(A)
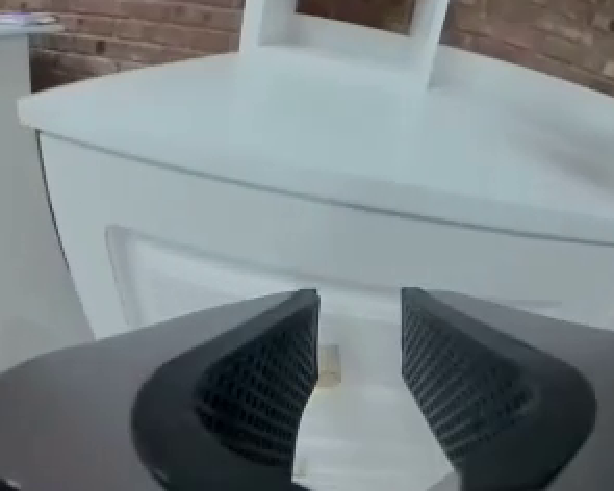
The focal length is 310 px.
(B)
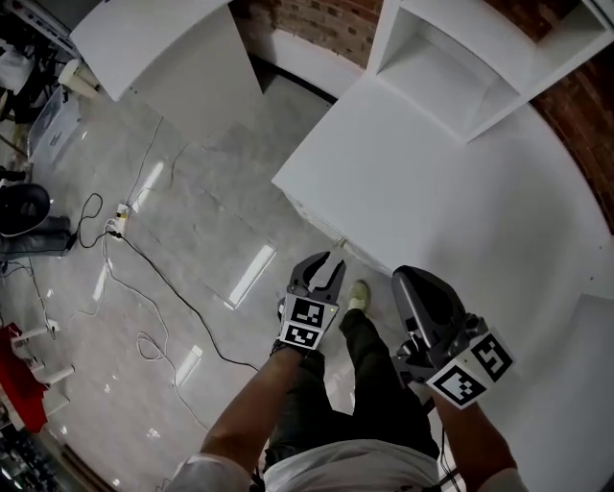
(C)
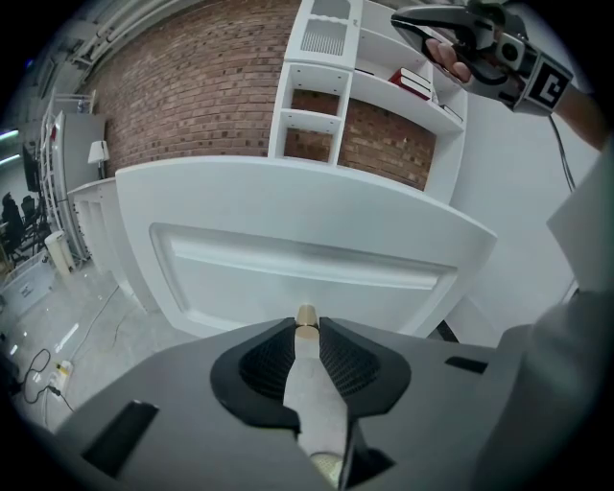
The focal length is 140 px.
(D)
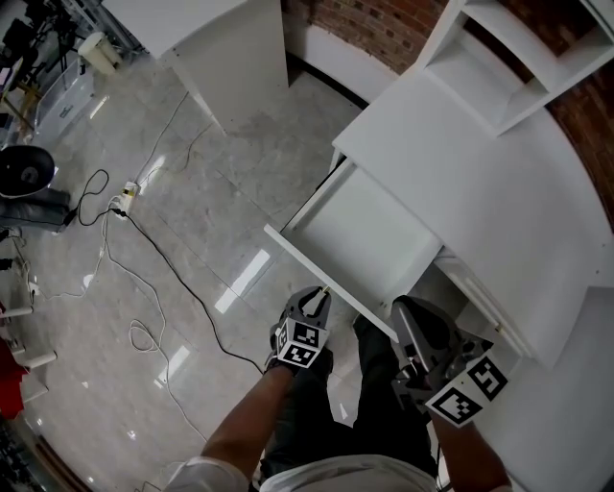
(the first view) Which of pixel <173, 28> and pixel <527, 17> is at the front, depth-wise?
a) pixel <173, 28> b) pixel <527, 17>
b)
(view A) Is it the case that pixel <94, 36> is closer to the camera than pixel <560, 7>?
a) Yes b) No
b)
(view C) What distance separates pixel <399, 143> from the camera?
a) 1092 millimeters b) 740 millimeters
b)
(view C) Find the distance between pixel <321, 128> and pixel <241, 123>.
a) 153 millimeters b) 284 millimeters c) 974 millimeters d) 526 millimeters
d)
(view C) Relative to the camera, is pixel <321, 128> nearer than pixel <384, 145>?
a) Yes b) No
a)
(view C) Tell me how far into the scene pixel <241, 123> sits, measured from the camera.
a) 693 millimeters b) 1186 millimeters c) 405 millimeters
a)
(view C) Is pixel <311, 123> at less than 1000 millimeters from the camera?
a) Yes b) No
a)
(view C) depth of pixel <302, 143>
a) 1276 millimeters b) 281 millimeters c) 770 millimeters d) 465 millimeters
c)
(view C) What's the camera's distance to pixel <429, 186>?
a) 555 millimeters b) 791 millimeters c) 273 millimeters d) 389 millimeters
b)
